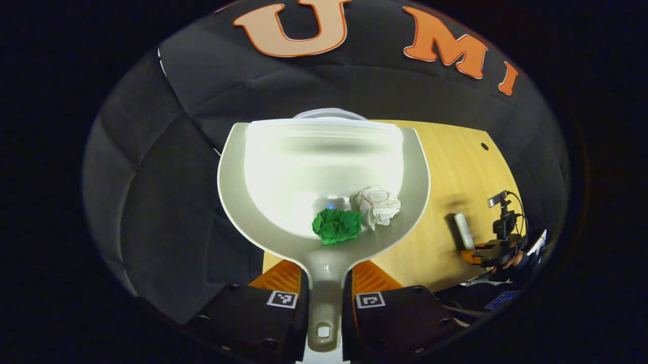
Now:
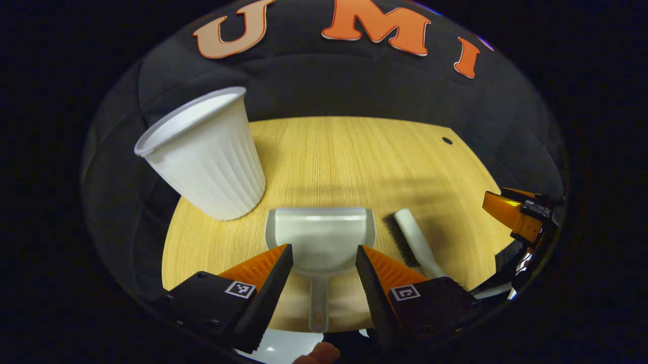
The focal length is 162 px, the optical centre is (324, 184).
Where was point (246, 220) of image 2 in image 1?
hidden
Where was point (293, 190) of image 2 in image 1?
hidden
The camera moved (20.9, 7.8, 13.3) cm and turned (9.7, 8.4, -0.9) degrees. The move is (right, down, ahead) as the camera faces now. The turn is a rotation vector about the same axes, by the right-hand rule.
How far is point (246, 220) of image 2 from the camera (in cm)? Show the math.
In image 1: hidden, so can't triangulate
Depth ≈ 22.8 cm
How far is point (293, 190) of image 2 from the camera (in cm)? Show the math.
In image 1: hidden, so can't triangulate
Depth ≈ 26.2 cm
